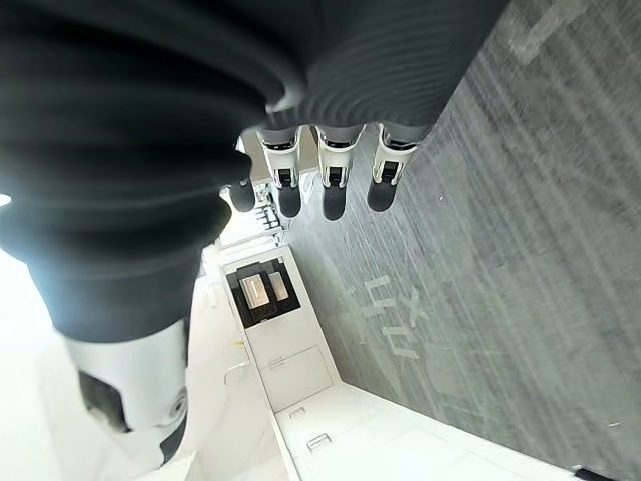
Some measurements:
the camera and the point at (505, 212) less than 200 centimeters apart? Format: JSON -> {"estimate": true}
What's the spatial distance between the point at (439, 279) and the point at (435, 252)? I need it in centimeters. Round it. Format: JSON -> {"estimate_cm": 10}
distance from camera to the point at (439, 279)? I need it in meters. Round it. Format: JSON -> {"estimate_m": 1.12}
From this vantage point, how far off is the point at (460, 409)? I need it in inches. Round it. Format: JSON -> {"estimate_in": 49}
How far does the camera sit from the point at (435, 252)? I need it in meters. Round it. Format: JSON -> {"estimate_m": 1.11}
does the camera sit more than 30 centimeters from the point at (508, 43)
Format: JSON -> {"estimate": true}
